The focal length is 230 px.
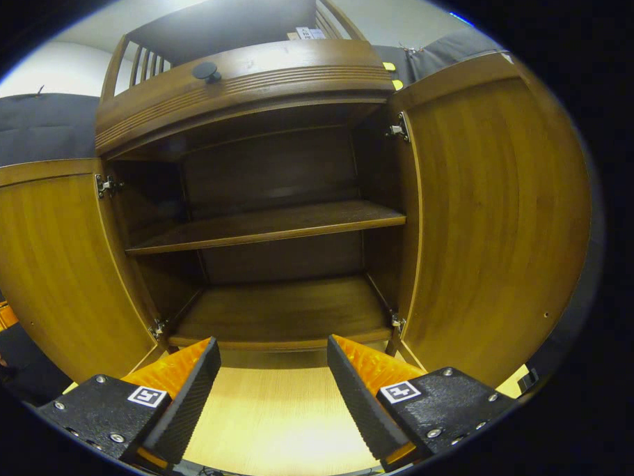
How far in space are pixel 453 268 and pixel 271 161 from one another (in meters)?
0.539

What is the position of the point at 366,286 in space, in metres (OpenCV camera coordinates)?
(0.154, 0.164, 0.650)

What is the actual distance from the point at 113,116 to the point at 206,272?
63.4 centimetres

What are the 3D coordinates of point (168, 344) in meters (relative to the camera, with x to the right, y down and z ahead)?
(-0.360, 0.313, 0.408)

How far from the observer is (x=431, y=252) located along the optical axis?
0.296 m

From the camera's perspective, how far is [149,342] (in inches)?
13.52

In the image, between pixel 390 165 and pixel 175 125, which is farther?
pixel 390 165

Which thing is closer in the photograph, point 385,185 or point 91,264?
point 91,264

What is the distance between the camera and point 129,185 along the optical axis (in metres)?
0.341

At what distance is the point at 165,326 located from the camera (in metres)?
0.419

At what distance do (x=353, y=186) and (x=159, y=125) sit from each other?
52.0cm

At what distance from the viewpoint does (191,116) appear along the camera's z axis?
252 millimetres

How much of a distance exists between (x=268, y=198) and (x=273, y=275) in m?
0.295

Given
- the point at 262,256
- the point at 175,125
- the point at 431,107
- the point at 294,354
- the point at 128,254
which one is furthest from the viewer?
the point at 262,256

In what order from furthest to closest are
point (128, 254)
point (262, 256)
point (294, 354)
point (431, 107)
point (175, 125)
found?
point (262, 256) > point (294, 354) > point (128, 254) > point (175, 125) > point (431, 107)

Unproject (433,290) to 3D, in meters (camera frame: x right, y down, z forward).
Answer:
(0.178, 0.086, 0.292)

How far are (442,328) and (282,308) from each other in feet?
1.395

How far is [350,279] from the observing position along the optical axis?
70.5 cm

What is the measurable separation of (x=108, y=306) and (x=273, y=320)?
390 mm

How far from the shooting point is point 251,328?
1.595 feet

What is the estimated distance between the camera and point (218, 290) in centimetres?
68.0

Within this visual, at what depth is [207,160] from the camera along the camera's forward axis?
0.565 m

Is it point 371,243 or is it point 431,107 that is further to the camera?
point 371,243
